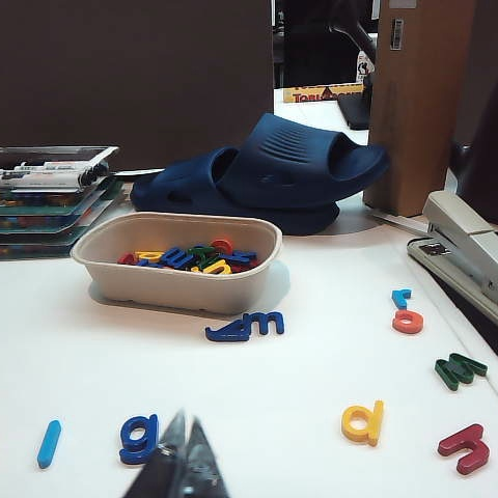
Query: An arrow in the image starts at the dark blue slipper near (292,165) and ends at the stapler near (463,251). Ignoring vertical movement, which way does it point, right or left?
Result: Right.
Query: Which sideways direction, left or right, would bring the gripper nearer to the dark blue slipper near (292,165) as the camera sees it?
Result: Right.
